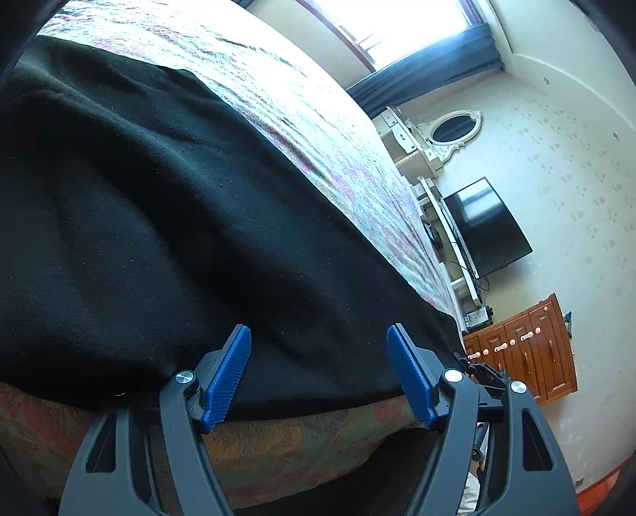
Estimate the camera's range to pixel 161,179. Report lengths in cm. Just the number. Answer: 10.2
So how far away from us is pixel 427,403 in this picture? Report lengths in cm. Just the number. Answer: 6.9
Work out how far pixel 300,61 is from the camera's viewpoint. Report lengths in cm. Just the number. Answer: 73.5
